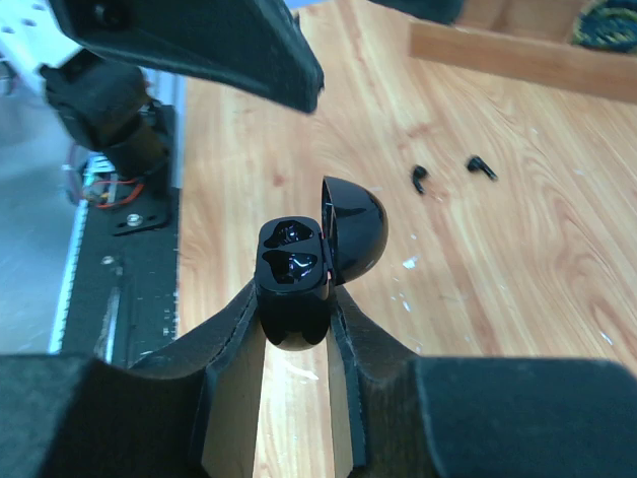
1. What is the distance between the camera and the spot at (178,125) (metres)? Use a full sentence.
Seen from the camera, the spot at (178,125) lies at a depth of 0.518 metres.
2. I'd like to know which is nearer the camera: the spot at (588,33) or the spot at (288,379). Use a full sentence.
Between the spot at (288,379) and the spot at (588,33), the nearer to the camera turns out to be the spot at (288,379).
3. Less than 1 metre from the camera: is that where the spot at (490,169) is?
yes
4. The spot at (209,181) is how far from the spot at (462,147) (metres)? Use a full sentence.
distance from the spot at (462,147) to the spot at (209,181) is roughly 0.284 metres
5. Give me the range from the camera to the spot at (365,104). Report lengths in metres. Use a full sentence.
The camera sees the spot at (365,104) at a depth of 0.480 metres.
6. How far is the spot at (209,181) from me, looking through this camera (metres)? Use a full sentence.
Seen from the camera, the spot at (209,181) lies at a depth of 0.458 metres.
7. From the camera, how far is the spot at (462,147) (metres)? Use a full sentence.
The picture puts the spot at (462,147) at a depth of 0.421 metres.
